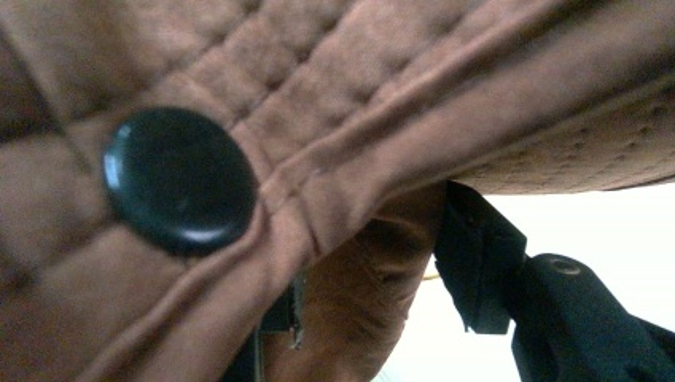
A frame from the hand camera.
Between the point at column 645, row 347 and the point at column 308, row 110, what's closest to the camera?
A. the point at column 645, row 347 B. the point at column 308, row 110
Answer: A
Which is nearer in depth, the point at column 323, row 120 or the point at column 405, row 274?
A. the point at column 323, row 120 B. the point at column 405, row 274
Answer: A
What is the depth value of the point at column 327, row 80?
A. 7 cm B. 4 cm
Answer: A
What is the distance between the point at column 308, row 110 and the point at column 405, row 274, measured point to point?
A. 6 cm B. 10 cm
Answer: A
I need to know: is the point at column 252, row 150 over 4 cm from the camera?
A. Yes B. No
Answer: A
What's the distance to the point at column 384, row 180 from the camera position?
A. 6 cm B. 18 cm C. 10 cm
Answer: A
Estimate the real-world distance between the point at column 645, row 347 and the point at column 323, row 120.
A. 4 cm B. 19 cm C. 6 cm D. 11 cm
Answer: C
